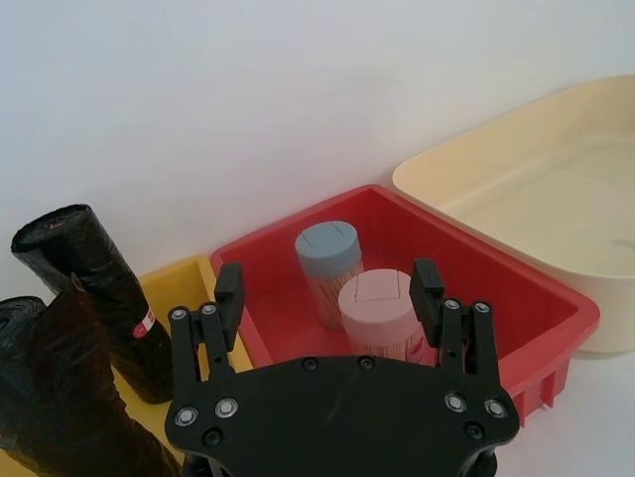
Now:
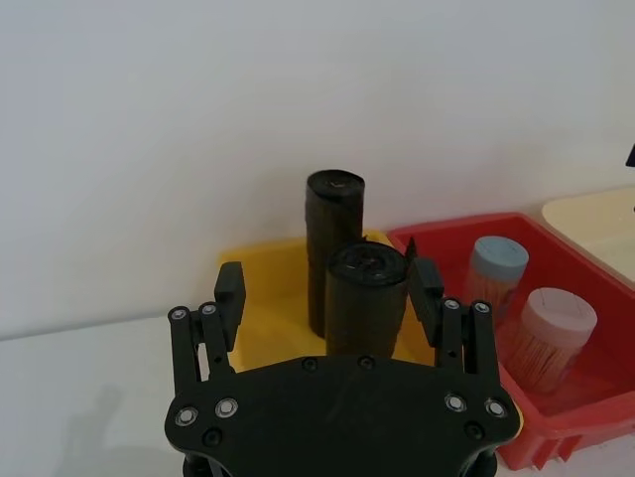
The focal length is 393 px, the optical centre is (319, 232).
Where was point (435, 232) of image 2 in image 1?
[275, 237]
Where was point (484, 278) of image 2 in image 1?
[316, 278]
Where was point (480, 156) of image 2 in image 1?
[308, 138]
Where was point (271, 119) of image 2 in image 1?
[11, 169]
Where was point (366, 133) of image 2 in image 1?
[147, 152]
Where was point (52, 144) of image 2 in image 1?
out of view
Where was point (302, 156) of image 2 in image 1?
[74, 199]
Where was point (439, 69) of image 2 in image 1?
[208, 56]
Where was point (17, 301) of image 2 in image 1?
out of view
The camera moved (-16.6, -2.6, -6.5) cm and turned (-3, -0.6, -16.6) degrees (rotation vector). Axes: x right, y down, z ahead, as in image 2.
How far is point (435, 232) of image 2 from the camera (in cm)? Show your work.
Same point in image 1: (275, 237)
Lens distortion: small
With the camera's turn undone = (275, 237) rotated by (3, 0.6, 16.6) degrees = (282, 205)
Parallax in x = 282 − 435 = -153 px
Pixels from centre = 282 − 319 = -37 px
Depth = (focal length × move right − pixels from centre × move ahead) ÷ parallax = (393 × (-16.6) − (-37) × (-6.5)) ÷ (-153) = (-6523.8 − 240.5) ÷ (-153) = -6764.3 ÷ (-153) = 44.2 cm
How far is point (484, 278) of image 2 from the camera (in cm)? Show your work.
Same point in image 1: (316, 278)
Lens distortion: small
With the camera's turn undone = (316, 278) rotated by (3, 0.6, 16.6) degrees = (310, 255)
Parallax in x = 310 − 484 = -174 px
Pixels from centre = 310 − 319 = -9 px
Depth = (focal length × move right − pixels from centre × move ahead) ÷ parallax = (393 × (-16.6) − (-9) × (-6.5)) ÷ (-174) = (-6523.8 − 58.5) ÷ (-174) = -6582.3 ÷ (-174) = 37.8 cm
